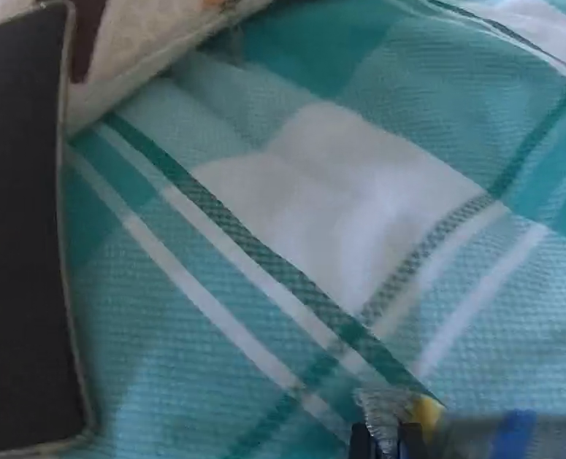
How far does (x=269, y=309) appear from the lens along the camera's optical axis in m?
0.121

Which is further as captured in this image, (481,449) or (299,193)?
(299,193)

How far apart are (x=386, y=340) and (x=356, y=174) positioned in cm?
6.1

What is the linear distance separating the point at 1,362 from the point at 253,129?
119 millimetres

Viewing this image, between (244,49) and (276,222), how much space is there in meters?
0.103

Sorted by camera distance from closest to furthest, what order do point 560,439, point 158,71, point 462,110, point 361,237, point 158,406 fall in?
point 560,439
point 158,406
point 361,237
point 462,110
point 158,71

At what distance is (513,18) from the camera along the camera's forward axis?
0.647 ft

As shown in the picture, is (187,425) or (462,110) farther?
(462,110)

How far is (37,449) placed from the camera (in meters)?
0.110

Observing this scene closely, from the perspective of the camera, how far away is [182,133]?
169mm

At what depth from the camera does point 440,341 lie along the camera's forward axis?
0.356ft

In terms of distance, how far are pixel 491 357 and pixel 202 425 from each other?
7.8 cm

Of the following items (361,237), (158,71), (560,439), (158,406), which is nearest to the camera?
(560,439)

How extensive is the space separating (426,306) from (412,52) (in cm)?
11.9

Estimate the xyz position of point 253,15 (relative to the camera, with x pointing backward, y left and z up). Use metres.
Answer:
(-0.209, 0.019, 0.108)

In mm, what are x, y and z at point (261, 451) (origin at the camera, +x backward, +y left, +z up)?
(-101, 7, -53)

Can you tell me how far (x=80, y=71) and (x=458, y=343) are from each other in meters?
0.163

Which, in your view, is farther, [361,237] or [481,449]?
[361,237]

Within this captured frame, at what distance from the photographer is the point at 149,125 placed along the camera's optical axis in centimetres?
17.3

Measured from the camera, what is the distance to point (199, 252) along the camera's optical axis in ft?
0.446

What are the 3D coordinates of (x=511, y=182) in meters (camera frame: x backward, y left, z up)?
(-0.141, -0.077, 0.019)

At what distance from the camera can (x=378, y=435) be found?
96 millimetres

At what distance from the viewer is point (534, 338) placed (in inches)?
4.14
